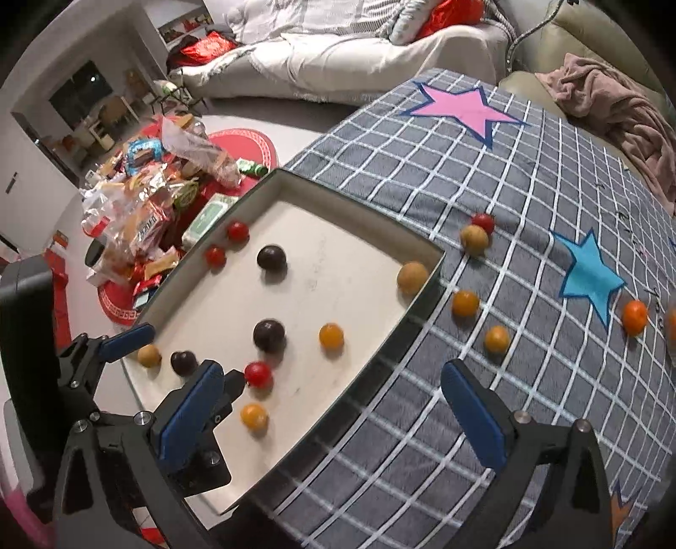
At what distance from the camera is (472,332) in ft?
0.631

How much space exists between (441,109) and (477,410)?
17.21 inches

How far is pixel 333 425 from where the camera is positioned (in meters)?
0.185

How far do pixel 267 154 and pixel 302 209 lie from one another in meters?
0.507

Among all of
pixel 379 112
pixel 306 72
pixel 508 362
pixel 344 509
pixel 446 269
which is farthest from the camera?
pixel 306 72

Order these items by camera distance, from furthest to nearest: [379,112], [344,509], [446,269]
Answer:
[379,112] > [446,269] > [344,509]

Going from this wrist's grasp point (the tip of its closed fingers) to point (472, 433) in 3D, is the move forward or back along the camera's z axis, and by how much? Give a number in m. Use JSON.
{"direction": "back", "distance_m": 0.058}

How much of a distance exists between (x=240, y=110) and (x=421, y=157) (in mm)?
2003

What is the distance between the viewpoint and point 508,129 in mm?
282

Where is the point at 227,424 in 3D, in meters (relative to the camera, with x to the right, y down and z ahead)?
(-0.094, 0.122, 0.197)

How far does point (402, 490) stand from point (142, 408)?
0.808ft

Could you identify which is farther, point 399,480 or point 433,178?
point 433,178

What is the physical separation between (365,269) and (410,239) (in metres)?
0.049

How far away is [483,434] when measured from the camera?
64 millimetres

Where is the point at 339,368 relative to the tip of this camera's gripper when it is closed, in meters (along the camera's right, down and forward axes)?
(0.005, 0.028, 0.072)

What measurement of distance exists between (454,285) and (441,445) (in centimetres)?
13.5

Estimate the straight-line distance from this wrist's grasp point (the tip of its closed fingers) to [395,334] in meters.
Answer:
0.091

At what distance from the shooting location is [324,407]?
0.625 feet

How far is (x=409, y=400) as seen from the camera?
0.182m

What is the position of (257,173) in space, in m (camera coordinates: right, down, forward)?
(-0.189, -0.295, 0.604)

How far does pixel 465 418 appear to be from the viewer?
7.9 cm

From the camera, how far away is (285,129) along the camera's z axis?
1318 millimetres

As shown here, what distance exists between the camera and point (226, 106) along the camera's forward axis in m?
1.741

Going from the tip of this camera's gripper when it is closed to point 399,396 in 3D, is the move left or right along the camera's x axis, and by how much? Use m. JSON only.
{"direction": "right", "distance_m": 0.052}

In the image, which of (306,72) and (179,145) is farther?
(306,72)

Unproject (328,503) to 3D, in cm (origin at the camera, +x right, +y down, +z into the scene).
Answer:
(-0.2, 17.4, 15.7)

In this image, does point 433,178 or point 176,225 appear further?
point 176,225
